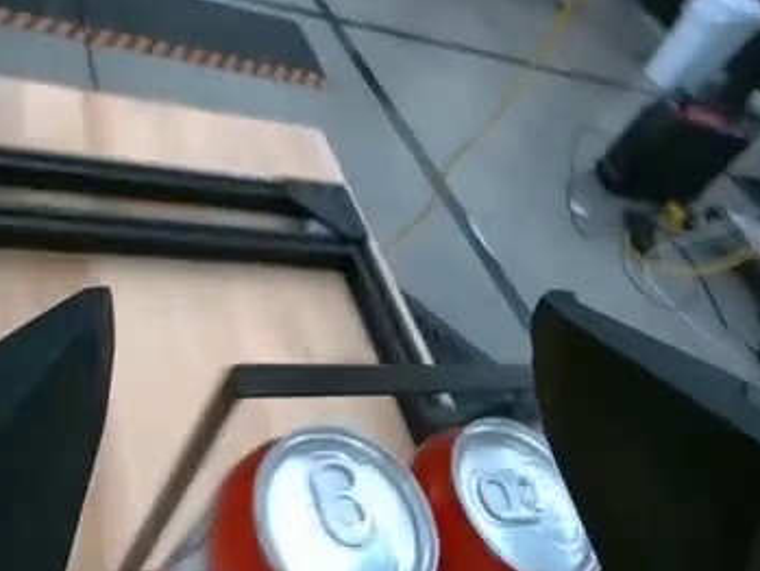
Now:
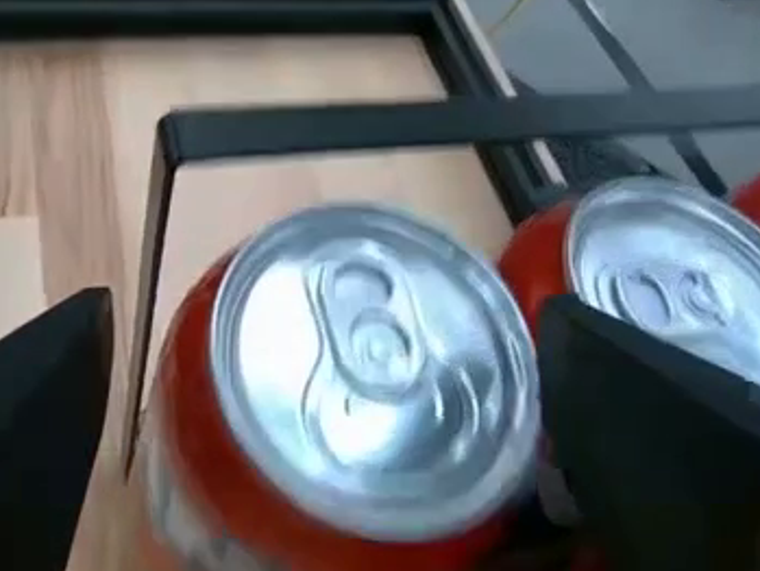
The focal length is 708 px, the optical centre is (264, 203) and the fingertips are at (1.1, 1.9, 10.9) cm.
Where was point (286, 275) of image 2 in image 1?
[294, 466]
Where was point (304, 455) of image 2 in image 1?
out of view
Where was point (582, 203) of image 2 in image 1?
[462, 432]
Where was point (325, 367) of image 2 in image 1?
[318, 525]
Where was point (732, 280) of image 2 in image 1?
[547, 486]
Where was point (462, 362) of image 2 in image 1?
[393, 529]
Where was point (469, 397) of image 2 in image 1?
[397, 551]
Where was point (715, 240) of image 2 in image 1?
[539, 460]
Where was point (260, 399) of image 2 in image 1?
[283, 542]
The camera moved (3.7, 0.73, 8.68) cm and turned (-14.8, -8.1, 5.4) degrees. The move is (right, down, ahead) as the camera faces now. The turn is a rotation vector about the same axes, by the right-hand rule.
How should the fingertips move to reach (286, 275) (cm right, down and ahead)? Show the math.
Same point in image 1: (294, 466)
Lens distortion: small
Without the rotation = (294, 466) rotated by (14.8, 8.1, -5.4) degrees = (407, 267)
Shift in x = 407 - 286 = 121 px
Pixels from centre = 407 - 264 = 143 px
Depth = (focal length * move right - pixels from centre * move ahead) / shift = (708 * 3.7 - 143 * 8.68) / 121 = (2619.6 - 1241.24) / 121 = 1378.36 / 121 = 11.4 cm
Right of the camera = (x - centre x) * depth / focal length = (286 - 264) * 11.4 / 708 = 0.4 cm
Down from the camera = (y - centre y) * depth / focal length = (275 - 203) * 11.4 / 708 = 1.2 cm
Offset = (right, down, depth) - fingertips = (0.4, 1.2, 11.4) - (1.1, 1.9, 10.9) = (-0.7, -0.7, 0.5) cm
Between the fingers? maybe
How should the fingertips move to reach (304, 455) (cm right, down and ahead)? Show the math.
Same point in image 1: out of view, so can't triangulate
Depth: about 9.8 cm
Right of the camera = (x - centre x) * depth / focal length = (304 - 264) * 9.8 / 708 = 0.6 cm
Down from the camera = (y - centre y) * depth / focal length = (455 - 203) * 9.8 / 708 = 3.5 cm
Offset = (right, down, depth) - fingertips = (0.6, 3.5, 9.8) - (1.1, 1.9, 10.9) = (-0.5, 1.6, -1.1) cm
Between the fingers? maybe
